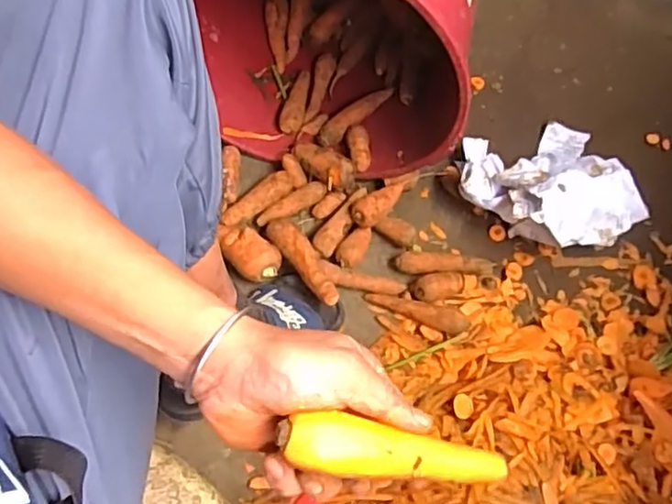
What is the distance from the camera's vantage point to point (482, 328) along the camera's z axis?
0.903 metres

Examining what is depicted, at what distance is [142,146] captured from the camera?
0.449m

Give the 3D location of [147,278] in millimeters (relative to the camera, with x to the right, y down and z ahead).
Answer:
(-106, 15, 367)

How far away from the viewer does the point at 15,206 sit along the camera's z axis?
1.143 feet

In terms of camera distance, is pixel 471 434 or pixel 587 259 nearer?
pixel 471 434

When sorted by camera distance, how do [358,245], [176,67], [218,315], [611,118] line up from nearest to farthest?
1. [218,315]
2. [176,67]
3. [358,245]
4. [611,118]

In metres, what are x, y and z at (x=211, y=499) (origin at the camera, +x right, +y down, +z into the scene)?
(-0.101, 0.201, 0.531)

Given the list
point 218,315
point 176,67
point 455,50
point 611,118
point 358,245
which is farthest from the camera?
point 611,118

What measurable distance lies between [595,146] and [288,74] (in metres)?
0.510

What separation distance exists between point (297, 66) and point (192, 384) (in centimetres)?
79.7

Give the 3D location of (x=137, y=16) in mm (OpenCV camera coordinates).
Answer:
(-134, -158, 440)

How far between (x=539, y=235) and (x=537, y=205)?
6.5cm

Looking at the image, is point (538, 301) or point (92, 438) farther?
point (538, 301)

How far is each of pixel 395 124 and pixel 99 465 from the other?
28.12 inches

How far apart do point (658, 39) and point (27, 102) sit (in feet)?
3.608

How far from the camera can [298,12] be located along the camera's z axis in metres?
1.063

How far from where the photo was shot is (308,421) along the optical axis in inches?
14.01

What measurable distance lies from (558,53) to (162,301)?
97.5 centimetres

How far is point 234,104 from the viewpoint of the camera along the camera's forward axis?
3.427 feet

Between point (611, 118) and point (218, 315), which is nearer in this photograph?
point (218, 315)

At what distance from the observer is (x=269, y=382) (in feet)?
1.143

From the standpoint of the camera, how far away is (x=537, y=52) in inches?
44.81

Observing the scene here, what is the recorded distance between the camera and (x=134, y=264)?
0.366m
